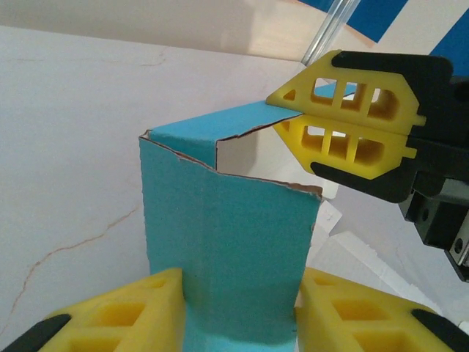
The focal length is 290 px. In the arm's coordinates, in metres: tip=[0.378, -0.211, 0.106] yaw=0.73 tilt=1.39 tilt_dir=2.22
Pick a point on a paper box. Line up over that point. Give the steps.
Paper box: pixel (234, 234)
Where the gripper would land: (239, 282)
Error right in the image ≈ -0.012 m
Error up in the image ≈ -0.003 m
Image right, in the arm's axes = (cos(yaw), sin(yaw)) = (cos(0.73), sin(0.73)) = (0.745, 0.667)
Image up, in the arm's axes = (-sin(yaw), cos(yaw)) = (-0.667, 0.745)
Move = error right × image right + error up × image up = -0.012 × (0.745, 0.667) + (-0.003) × (-0.667, 0.745) = (-0.007, -0.010) m
Target = tip + move = (0.378, -0.211) + (-0.007, -0.010) = (0.371, -0.221) m
Length of the move = √((-0.007)² + (-0.010)²) = 0.012 m
Lined up before the move (within 0.02 m)? 0.012 < 0.02, so yes
